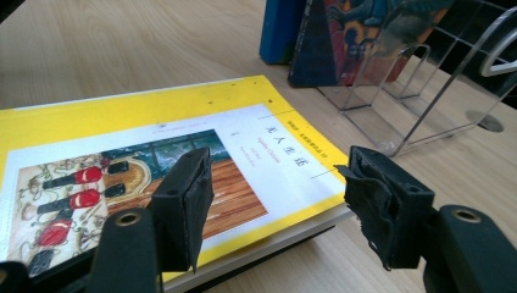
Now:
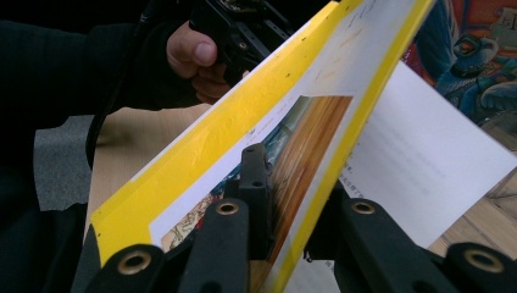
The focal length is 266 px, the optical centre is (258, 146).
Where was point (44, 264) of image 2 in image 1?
out of view
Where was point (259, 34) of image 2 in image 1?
out of view
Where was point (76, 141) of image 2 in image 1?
out of view
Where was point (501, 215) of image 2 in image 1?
[404, 110]
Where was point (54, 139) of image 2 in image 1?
out of view
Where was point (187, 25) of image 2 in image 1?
out of view
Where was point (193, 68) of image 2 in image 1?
out of view
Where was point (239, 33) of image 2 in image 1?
out of view
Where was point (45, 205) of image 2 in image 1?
out of view
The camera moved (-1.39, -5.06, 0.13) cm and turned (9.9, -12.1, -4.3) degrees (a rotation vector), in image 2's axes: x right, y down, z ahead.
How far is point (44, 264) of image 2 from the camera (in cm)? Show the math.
In image 1: out of view, so can't triangulate
Depth: about 22.7 cm
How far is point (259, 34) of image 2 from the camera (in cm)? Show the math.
In image 1: out of view, so can't triangulate
Depth: about 22.7 cm
